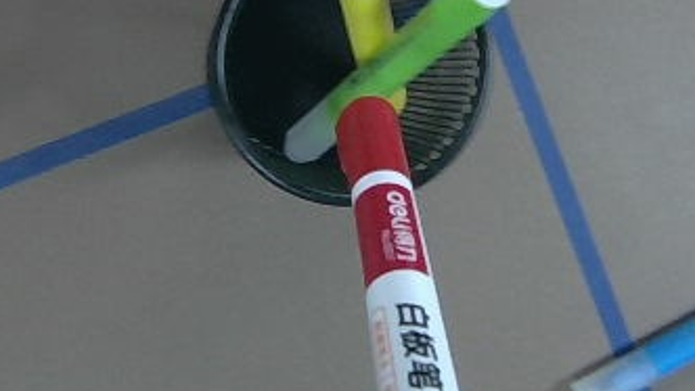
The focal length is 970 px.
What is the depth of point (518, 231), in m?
0.416
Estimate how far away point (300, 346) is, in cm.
39.3
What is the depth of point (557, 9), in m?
0.422
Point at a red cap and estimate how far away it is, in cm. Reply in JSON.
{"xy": [367, 124], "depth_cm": 28.0}
